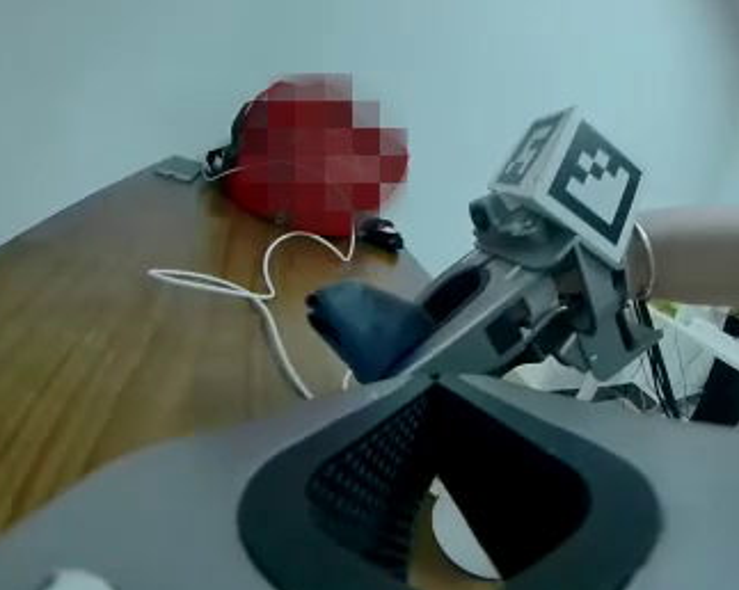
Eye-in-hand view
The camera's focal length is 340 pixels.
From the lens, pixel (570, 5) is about 0.75 m away.
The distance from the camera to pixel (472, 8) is 0.72 m.
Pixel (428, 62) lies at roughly 0.78 m from the camera.
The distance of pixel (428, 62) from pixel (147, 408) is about 0.94 m.
